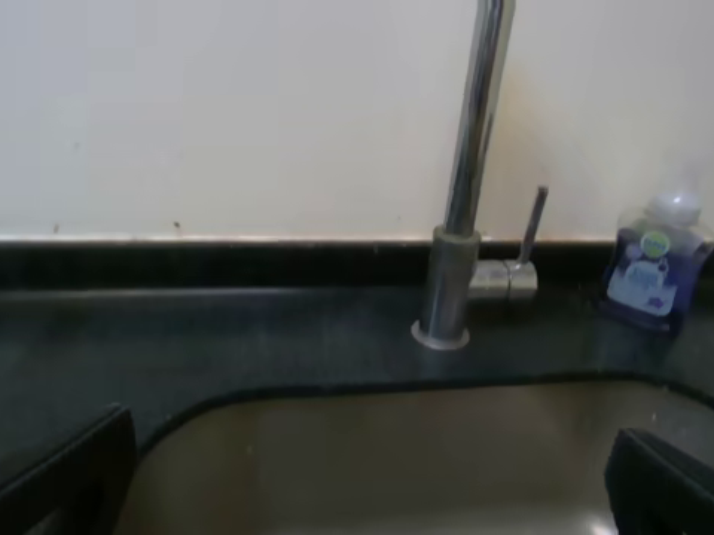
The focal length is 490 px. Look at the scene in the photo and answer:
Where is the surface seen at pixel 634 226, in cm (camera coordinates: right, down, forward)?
(23.4, -3.5, 40.0)

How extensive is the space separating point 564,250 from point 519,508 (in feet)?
0.820

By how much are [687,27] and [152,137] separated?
47.7cm

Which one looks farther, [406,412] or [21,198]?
[21,198]

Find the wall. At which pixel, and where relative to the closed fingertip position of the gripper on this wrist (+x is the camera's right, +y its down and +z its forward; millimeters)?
(195, 121), offset (-142, -156, 325)

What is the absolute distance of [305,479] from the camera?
28.8 centimetres

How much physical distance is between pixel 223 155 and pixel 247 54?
0.088m

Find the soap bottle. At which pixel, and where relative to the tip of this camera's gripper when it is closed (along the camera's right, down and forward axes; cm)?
(658,260), offset (24.3, -3.6, 28.9)

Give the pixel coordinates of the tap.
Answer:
[470, 149]

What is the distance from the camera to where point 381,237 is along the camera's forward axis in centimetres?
47.8

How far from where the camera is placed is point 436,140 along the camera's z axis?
1.454 feet

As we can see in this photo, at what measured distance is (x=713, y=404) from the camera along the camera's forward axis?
1.030 feet

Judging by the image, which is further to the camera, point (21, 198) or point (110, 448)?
point (21, 198)

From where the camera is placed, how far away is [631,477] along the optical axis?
85 mm

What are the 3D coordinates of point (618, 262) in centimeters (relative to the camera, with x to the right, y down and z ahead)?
(22.5, -0.5, 40.8)

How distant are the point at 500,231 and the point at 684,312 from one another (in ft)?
0.565

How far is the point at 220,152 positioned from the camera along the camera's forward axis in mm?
435

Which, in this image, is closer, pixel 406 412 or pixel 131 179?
pixel 406 412

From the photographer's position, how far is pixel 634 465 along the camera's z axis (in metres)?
0.085

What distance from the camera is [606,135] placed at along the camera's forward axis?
17.96 inches
